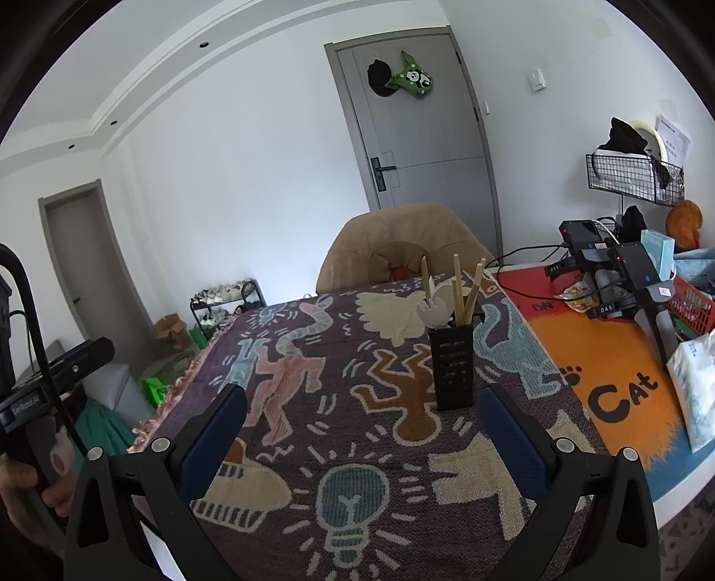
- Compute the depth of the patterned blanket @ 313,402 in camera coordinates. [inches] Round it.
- 15in.
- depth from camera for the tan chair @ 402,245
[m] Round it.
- 0.84m.
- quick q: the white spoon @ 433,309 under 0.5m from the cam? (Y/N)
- Y.
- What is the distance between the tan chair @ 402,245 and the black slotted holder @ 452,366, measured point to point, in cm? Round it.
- 62cm.
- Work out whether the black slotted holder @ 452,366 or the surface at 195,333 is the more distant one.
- The surface at 195,333.
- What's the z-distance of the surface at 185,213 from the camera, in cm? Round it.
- 186cm.
